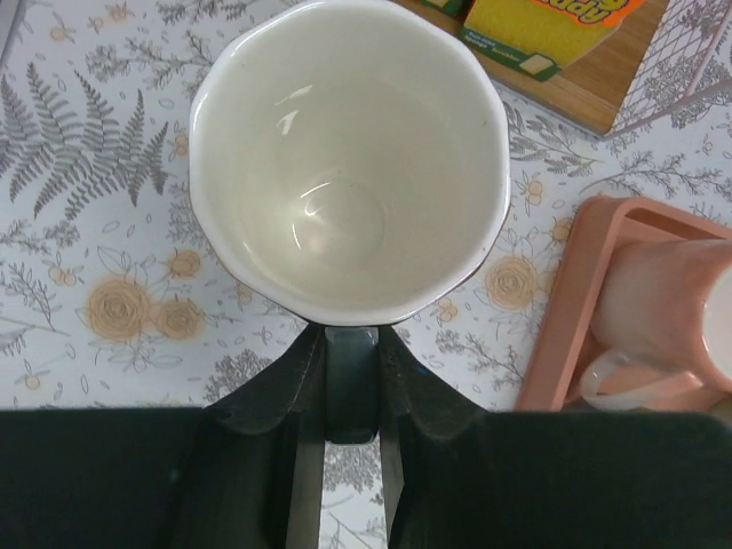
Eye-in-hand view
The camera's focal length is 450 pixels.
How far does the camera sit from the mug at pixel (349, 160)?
14.4 cm.
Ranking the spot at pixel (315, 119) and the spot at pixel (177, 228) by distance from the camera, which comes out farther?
The spot at pixel (177, 228).
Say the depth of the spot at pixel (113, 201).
30.4 cm.
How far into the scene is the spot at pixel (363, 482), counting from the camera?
32.7 cm.
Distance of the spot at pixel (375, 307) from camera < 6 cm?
No.
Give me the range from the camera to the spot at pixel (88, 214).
30.3 cm.
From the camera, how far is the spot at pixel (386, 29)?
11.4 cm.
